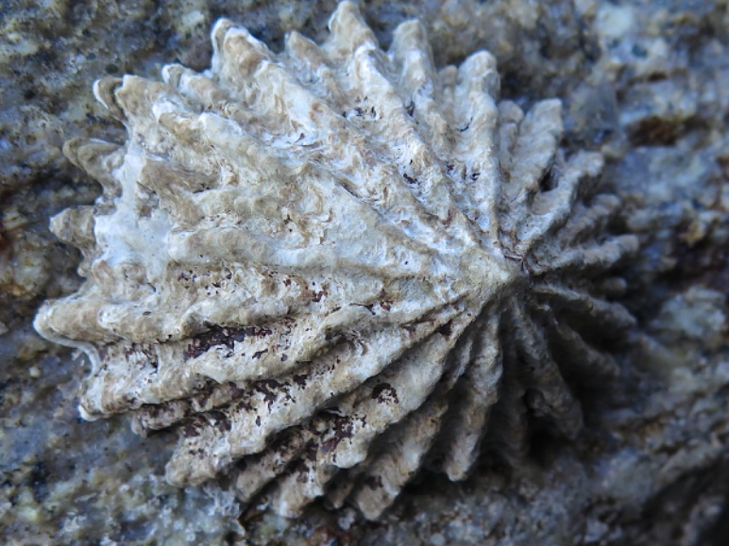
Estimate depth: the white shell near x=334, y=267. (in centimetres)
The camera is 7.1 cm from the white shell near x=334, y=267.
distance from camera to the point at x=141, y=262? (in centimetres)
That's 7.8 cm.
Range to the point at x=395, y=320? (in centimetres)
I'd estimate 7.1 cm.
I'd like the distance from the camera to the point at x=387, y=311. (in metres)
Estimated at 0.071 m.
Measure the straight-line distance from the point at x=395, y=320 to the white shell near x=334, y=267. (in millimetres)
The distance is about 4 mm.
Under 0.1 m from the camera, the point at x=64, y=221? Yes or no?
Yes.
